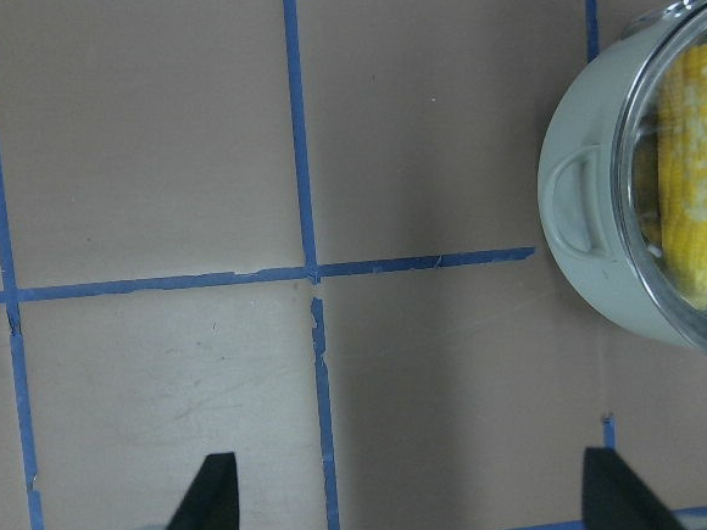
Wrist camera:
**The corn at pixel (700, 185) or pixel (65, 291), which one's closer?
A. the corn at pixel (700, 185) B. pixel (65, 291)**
A. the corn at pixel (700, 185)

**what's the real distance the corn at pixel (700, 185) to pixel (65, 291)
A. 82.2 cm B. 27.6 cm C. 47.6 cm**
C. 47.6 cm

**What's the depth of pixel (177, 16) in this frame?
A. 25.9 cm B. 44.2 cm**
B. 44.2 cm

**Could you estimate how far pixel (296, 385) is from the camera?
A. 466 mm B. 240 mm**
A. 466 mm

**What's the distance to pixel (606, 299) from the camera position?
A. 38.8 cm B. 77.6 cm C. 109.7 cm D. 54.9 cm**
A. 38.8 cm

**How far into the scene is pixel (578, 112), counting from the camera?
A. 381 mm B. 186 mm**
A. 381 mm

